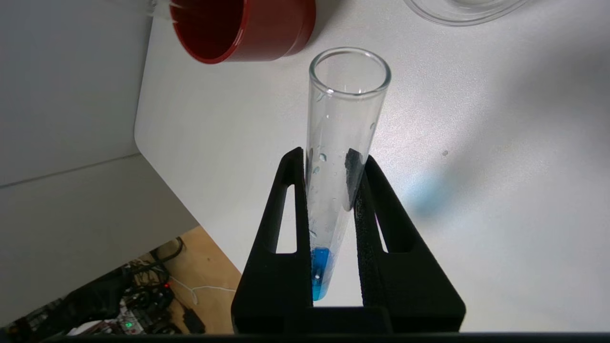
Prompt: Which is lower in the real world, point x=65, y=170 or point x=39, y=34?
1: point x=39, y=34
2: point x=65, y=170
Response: 2

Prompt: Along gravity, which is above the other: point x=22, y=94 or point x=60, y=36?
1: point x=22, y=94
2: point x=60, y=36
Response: 1

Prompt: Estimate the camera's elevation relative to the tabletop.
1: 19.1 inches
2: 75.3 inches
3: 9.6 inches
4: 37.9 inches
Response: 3

